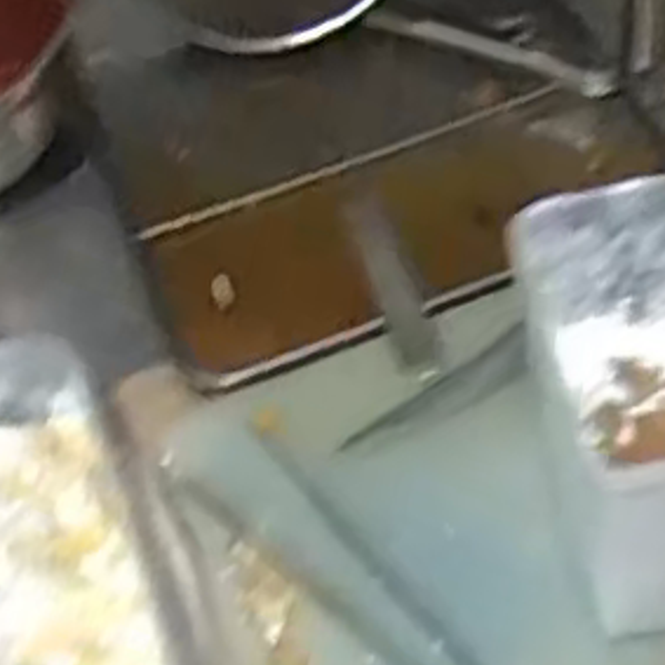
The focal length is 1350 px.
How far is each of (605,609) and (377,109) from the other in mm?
361

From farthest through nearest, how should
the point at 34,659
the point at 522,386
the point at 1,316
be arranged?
the point at 1,316, the point at 522,386, the point at 34,659

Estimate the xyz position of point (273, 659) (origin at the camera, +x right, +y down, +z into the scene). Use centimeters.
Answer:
(-2.5, 14.4, 61.2)

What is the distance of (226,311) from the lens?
72.3cm

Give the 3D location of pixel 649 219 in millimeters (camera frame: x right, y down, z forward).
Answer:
(135, -48, 566)

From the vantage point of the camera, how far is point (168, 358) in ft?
2.328

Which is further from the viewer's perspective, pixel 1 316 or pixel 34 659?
pixel 1 316

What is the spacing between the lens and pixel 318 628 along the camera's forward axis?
0.607 m

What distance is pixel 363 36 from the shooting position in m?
0.824

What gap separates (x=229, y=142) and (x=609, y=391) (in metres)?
0.342

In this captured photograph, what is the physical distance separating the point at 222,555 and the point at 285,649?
2.07 inches

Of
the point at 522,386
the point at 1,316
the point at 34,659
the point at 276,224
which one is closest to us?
the point at 34,659

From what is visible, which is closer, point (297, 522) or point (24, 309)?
point (297, 522)

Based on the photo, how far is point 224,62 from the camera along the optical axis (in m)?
0.851

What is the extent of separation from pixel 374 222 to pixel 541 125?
143mm

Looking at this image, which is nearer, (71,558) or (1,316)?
(71,558)

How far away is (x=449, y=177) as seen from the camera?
0.744 metres

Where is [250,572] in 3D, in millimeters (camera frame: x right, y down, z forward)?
(-37, 109, 634)

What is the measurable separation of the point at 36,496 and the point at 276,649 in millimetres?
136

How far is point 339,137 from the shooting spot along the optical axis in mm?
835

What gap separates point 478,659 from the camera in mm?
589

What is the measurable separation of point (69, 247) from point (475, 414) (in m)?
0.310

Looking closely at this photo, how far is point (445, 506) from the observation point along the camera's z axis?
0.637 metres
